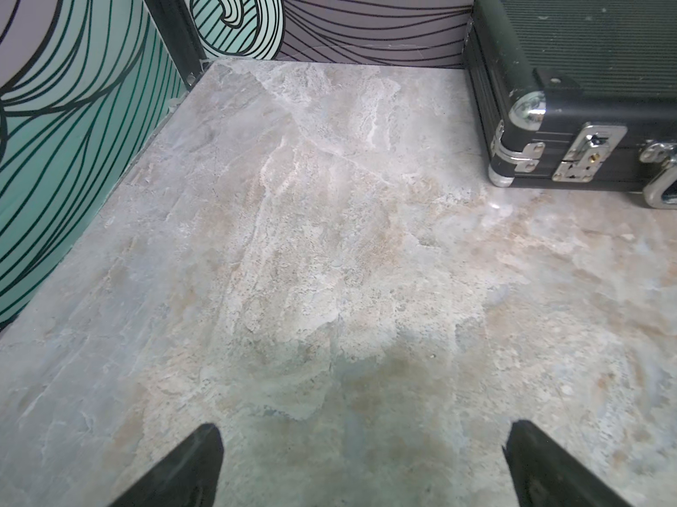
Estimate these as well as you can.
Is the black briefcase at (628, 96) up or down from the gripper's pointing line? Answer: up
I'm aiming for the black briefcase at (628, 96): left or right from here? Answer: right
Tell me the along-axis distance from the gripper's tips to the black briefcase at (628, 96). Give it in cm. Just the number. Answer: 13.7
